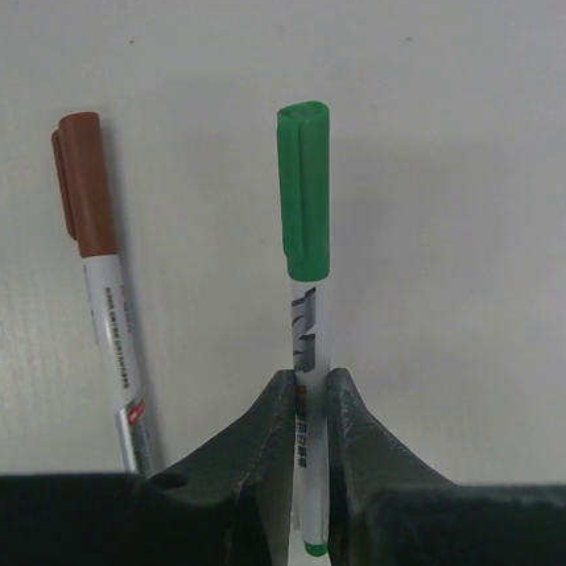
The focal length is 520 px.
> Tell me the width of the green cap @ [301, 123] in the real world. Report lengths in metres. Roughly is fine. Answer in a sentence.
The width across the green cap @ [301, 123] works out to 0.01 m.
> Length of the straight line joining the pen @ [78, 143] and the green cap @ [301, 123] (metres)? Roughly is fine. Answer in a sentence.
The green cap @ [301, 123] lies at a distance from the pen @ [78, 143] of about 0.08 m.
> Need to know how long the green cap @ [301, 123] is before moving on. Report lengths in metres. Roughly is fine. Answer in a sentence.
End to end, the green cap @ [301, 123] spans about 0.04 m.
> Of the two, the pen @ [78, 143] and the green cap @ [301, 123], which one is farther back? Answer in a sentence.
Ranking the pen @ [78, 143] and the green cap @ [301, 123] by depth, the farther comes out as the pen.
